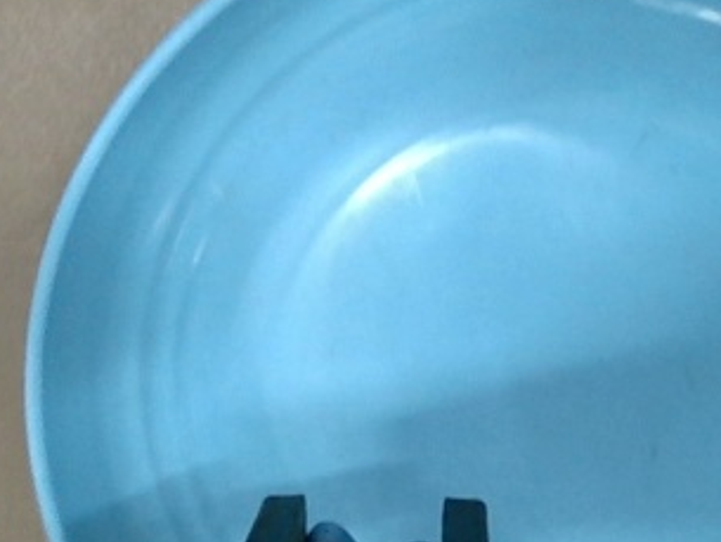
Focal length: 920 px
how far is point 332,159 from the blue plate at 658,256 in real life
6.4 centimetres
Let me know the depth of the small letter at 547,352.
I don't see the small letter anywhere in the frame.
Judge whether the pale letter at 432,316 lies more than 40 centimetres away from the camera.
I don't see a pale letter.
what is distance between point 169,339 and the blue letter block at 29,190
This image doesn't seem to have a blue letter block in it.
